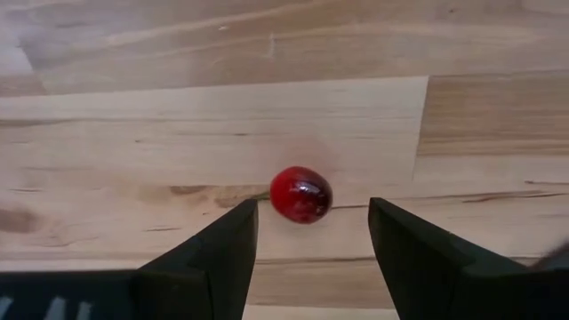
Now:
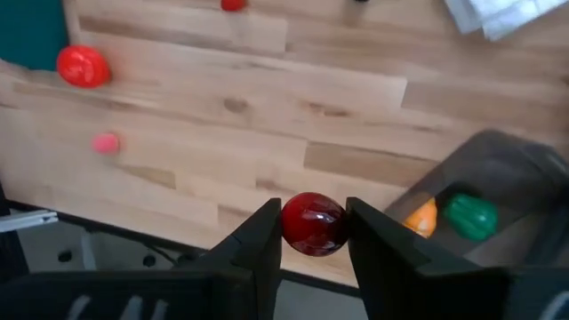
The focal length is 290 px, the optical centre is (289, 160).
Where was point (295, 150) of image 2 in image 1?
hidden
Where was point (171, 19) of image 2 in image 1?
out of view
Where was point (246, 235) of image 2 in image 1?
on the gripper
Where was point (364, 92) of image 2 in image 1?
[304, 135]
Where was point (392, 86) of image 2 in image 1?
[383, 105]
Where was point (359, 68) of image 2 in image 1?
[267, 71]
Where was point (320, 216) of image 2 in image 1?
moved
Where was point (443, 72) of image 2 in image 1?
[552, 25]
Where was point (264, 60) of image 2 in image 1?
[0, 108]
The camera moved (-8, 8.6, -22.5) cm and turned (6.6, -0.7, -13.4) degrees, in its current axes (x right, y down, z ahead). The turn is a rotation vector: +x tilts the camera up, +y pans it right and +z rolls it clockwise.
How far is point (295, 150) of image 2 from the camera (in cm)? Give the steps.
In image 1: hidden, so can't triangulate
Depth ≈ 38.3 cm
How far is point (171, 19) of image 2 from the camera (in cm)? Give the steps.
In image 1: out of view, so can't triangulate
Depth ≈ 34.9 cm
